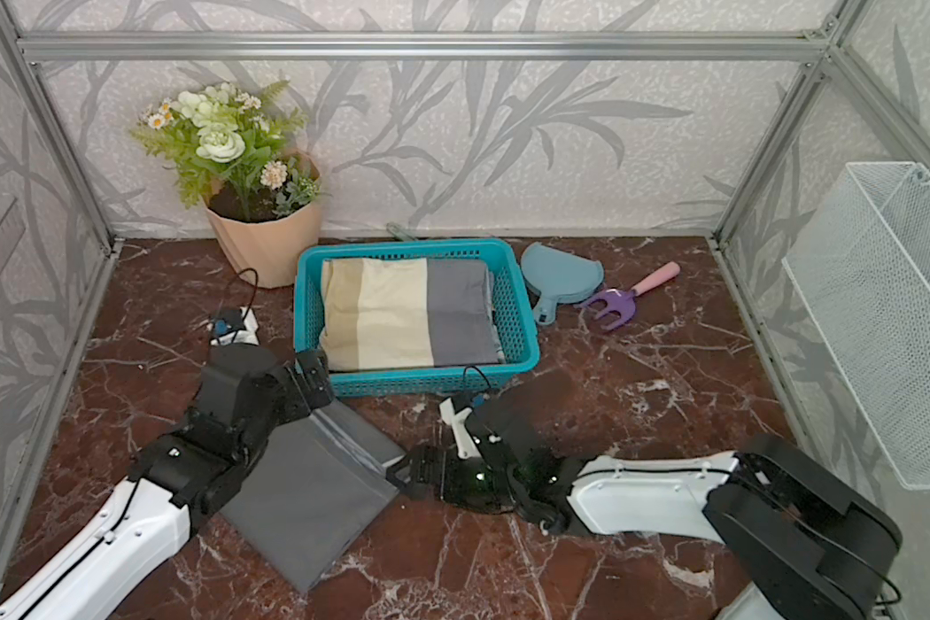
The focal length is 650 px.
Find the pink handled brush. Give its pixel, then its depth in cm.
(669, 270), 116.7 cm
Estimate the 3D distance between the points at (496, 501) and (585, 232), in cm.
65.9
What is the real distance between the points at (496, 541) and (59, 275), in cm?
84.2
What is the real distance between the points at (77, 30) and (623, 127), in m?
0.876
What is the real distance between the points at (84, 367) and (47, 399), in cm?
8.2
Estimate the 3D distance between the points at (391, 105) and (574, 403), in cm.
55.9
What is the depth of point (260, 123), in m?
0.960
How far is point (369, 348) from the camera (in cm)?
98.7
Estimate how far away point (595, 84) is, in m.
1.046
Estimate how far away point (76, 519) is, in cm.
89.1
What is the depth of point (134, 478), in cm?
55.5
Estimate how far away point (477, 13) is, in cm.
95.4
